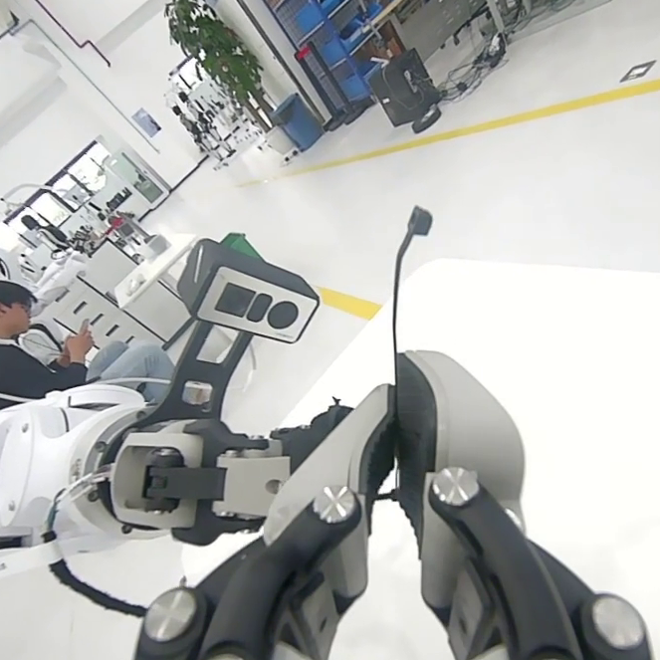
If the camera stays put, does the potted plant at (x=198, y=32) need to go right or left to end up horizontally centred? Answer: right
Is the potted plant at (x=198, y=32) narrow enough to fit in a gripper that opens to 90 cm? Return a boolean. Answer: true
